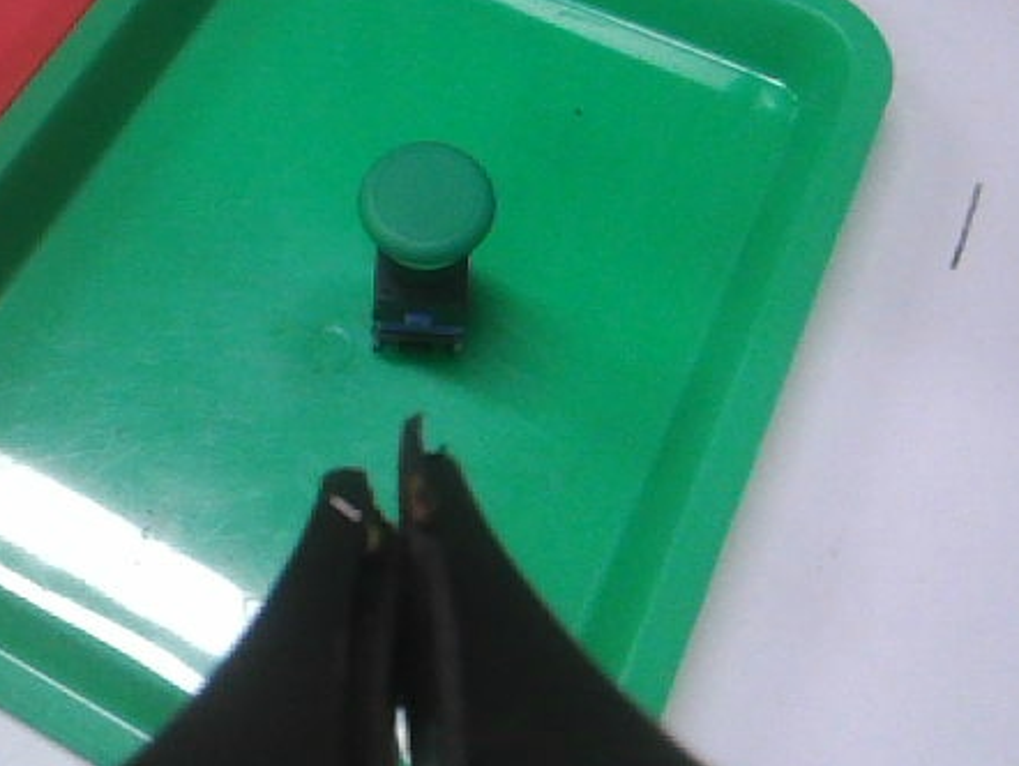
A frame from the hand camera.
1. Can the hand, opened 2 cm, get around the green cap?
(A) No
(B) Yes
(A)
